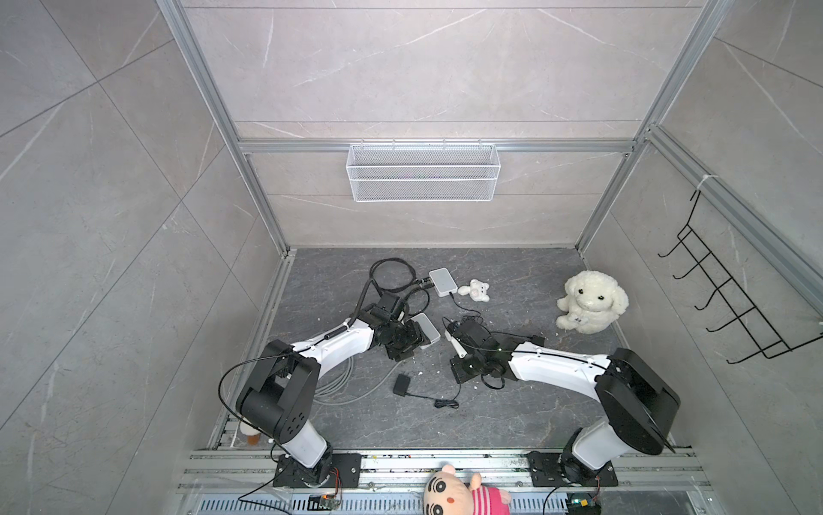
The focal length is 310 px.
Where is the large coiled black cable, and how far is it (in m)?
(382, 261), 1.173 m
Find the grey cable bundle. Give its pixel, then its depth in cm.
(351, 364), 91.3 cm
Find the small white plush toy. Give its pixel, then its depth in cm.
(476, 290), 105.2 cm
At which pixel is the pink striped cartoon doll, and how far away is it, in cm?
(449, 490), 65.9 cm
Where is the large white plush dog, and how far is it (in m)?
(592, 303), 0.869 m
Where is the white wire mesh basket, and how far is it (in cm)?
(447, 176), 96.2 cm
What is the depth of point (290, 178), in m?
1.039
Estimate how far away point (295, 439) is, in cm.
53.8
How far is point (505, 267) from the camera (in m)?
1.175
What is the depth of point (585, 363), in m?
0.510
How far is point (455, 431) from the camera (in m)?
0.812
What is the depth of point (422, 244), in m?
1.266
